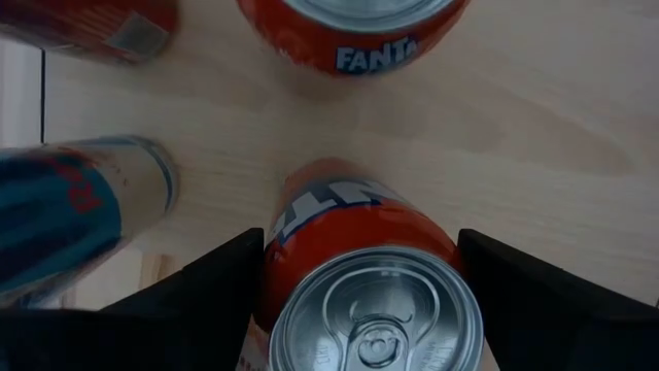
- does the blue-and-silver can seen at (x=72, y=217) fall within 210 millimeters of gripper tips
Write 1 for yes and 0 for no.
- 1
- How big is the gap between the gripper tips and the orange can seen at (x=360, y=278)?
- 3.0 centimeters
